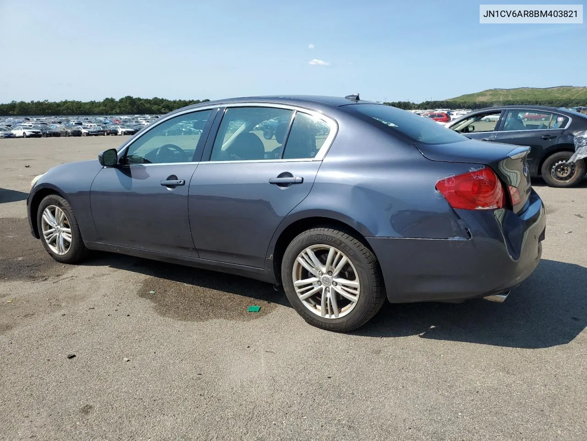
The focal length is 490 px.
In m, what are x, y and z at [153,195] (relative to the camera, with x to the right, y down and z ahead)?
(-1.22, -0.21, 4.28)

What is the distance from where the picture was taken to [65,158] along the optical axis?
65.8 ft

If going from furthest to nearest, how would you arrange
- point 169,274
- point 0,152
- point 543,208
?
point 0,152
point 169,274
point 543,208

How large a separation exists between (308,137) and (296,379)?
5.70 feet

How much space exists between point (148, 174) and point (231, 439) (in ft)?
8.66

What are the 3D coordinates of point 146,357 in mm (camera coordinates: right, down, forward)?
(-983, 913, 3270)

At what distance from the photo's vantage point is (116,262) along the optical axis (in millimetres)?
5371

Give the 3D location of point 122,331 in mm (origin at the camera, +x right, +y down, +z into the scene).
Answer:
(-1280, 830, 3672)

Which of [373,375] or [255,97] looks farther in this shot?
[255,97]

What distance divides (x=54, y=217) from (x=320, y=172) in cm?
327

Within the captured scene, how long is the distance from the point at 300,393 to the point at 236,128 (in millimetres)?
2217

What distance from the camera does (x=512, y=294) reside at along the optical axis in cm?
412

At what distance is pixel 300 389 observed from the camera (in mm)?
2859

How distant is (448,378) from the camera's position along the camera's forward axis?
2.92 m

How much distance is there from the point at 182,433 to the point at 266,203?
1.72 m

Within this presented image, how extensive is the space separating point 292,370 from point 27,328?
214 cm

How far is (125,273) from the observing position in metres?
5.02

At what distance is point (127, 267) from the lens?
5.22 m

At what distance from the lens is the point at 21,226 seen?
7180 mm

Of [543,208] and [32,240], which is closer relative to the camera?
[543,208]

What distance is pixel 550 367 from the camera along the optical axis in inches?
117

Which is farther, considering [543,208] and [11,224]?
[11,224]

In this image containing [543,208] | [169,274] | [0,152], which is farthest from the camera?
[0,152]
